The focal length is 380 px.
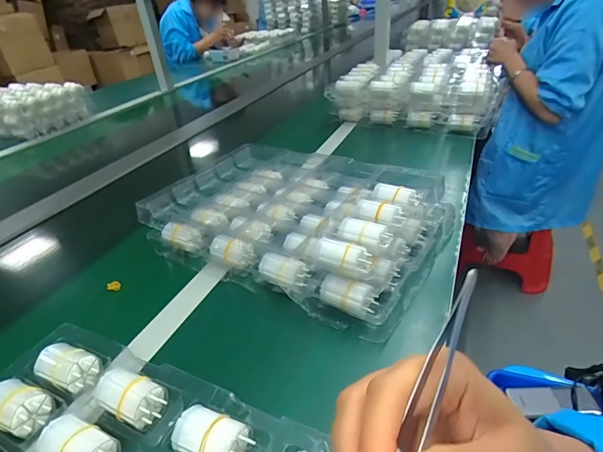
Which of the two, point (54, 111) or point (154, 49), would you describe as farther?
point (154, 49)

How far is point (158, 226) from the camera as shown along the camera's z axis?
571mm

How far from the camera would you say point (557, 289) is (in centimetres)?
138.3

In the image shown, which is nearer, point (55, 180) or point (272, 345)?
point (272, 345)

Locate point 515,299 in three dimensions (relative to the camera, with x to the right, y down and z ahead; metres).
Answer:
(0.785, 0.268, 1.406)

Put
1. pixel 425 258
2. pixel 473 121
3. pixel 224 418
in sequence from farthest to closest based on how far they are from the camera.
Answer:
pixel 473 121 → pixel 425 258 → pixel 224 418

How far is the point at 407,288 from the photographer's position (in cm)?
46.6

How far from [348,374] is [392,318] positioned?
3.32 inches

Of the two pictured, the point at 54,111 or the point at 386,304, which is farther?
the point at 54,111

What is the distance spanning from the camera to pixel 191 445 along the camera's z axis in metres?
0.308

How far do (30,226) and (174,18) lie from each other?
137.2 centimetres

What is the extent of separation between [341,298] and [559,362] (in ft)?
4.697

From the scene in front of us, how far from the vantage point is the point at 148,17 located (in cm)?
131.5

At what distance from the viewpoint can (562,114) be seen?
1.095 metres

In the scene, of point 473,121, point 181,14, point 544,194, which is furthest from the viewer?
point 181,14

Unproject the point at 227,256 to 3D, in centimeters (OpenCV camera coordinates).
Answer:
(-10.0, 4.2, 51.5)

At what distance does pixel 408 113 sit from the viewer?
91.2cm

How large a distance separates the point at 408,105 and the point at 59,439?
86.9cm

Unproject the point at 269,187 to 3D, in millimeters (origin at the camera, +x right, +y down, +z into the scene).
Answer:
(-55, -66, 659)

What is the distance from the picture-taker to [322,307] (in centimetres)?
45.7

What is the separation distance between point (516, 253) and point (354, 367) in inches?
46.00

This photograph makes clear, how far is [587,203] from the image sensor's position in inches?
47.72

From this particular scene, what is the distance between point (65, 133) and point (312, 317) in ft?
3.435
